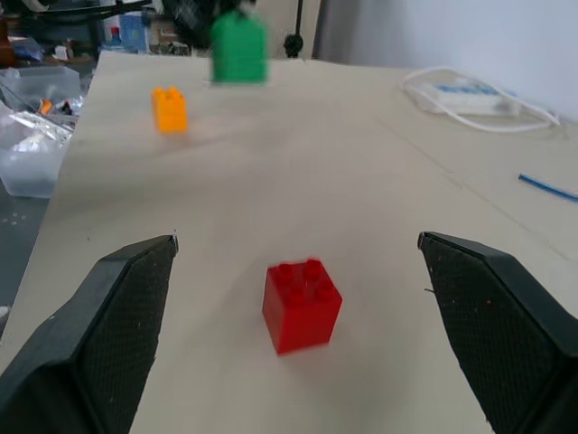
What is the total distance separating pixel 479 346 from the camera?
0.243ft

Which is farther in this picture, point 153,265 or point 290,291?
point 290,291

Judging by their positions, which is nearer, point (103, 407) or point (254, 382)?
point (103, 407)

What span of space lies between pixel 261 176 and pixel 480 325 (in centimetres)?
29.7

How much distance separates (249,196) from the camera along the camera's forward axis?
325 mm

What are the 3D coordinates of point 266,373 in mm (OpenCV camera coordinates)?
(-9, 83, 186)

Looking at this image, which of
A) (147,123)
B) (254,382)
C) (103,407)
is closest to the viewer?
(103,407)

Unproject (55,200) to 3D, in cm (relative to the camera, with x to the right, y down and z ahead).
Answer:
(-19.0, -1.3, 29.5)

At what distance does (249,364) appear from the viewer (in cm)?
19.0

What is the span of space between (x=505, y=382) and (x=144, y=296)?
0.075 m

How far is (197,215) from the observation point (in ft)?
0.968

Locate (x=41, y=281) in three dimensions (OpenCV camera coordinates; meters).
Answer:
(-0.153, 0.042, 0.224)

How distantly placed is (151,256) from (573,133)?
0.724 m

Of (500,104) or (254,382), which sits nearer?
(254,382)

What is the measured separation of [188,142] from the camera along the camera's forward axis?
0.406 meters

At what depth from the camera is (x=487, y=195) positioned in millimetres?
373

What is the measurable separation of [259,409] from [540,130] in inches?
25.28

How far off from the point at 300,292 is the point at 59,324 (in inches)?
5.31

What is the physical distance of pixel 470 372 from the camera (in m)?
0.077

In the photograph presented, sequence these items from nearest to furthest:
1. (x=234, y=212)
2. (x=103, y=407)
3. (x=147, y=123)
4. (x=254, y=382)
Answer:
(x=103, y=407), (x=254, y=382), (x=234, y=212), (x=147, y=123)

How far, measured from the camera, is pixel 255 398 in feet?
0.574

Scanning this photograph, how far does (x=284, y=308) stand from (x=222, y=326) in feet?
0.160

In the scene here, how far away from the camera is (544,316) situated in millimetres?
61
